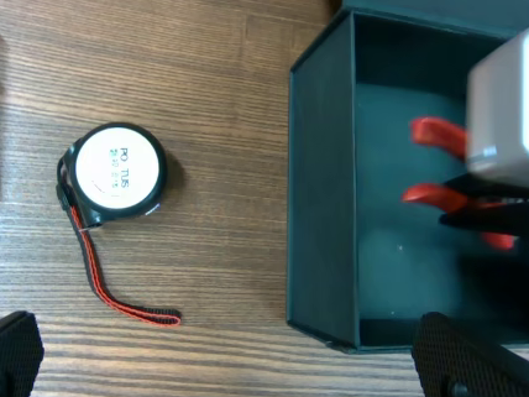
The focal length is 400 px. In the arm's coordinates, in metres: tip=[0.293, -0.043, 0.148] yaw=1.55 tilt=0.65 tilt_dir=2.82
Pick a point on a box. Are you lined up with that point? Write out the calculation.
Box: at (385, 267)
Going straight down, the gripper lands at: (171, 282)
Gap right in the image ≈ 0.152 m
Gap up in the image ≈ 0.010 m
Image right, in the arm's axes = (cos(yaw), sin(yaw)) = (cos(1.55), sin(1.55)) = (0.021, 1.000)
Image up, in the arm's axes = (-sin(yaw), cos(yaw)) = (-1.000, 0.021)
Move = gap right * image right + gap up * image up = 0.152 * (0.021, 1.000) + 0.010 * (-1.000, 0.021) = (-0.007, 0.152) m
Target = tip + move = (0.293, -0.043) + (-0.007, 0.152) = (0.286, 0.109) m
Length of the move = sqrt((-0.007)^2 + 0.152^2) = 0.152 m
Lined up (within 0.02 m)? 0.152 >= 0.02, so no
